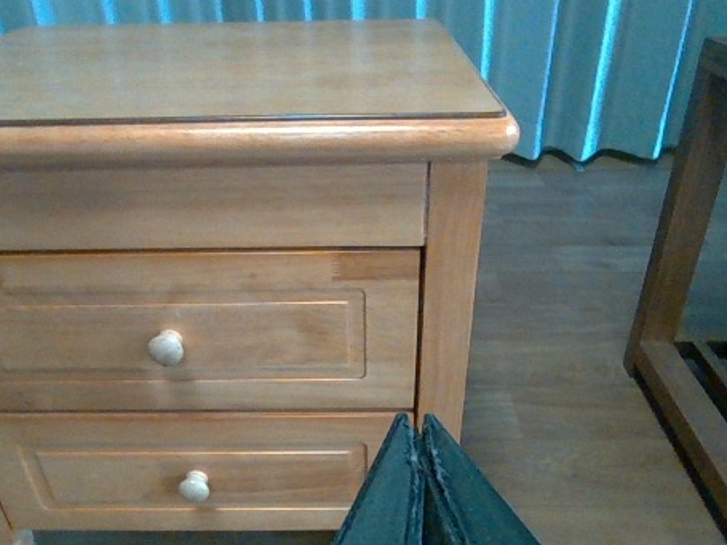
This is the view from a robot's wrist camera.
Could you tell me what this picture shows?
A light wooden cabinet with round knobs stands on a wood-look floor in front of a blue-green curtain, with a dark gripper at the bottom and part of a dark wooden frame on the right.
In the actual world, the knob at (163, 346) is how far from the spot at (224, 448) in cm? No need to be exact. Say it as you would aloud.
twelve centimetres
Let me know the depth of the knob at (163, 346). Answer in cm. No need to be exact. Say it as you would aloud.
forty-five centimetres
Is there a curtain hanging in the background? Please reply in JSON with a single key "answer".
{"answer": "yes"}
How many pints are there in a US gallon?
8 pints
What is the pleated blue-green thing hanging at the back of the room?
A curtain
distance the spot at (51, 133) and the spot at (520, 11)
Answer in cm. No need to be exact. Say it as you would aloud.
one hundred twenty-seven centimetres
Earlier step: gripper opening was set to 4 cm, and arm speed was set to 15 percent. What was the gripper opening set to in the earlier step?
4 cm
